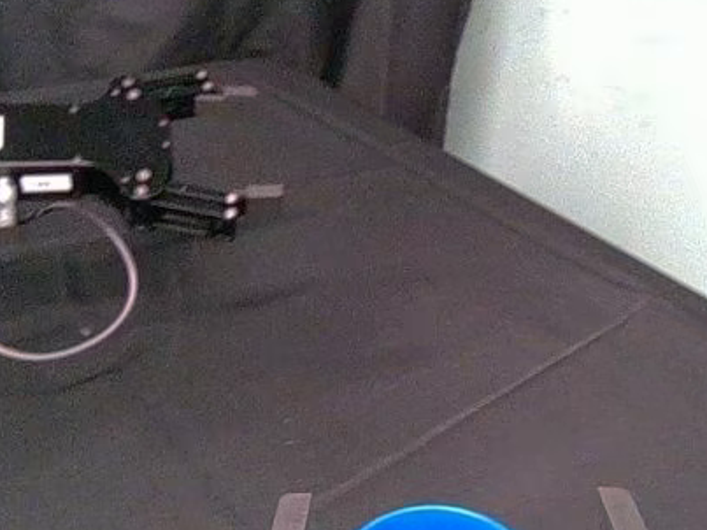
Operator: Which is more close to camera, the surface at (458,416) or the surface at (44,513)?
Robot: surface at (44,513)
Operator: Is the surface at (130,62) in excess of 200cm from the lens?
Robot: no
Operator: depth from camera for the surface at (599,372)
Answer in centimeters. Just the number.
Robot: 39.8
Operator: Of the surface at (520,48) and the surface at (392,427), which lies nearer to the camera?
Robot: surface at (392,427)
Operator: The surface at (134,393) is how far from the camera, in centimeters? Just the number.
Robot: 37.7
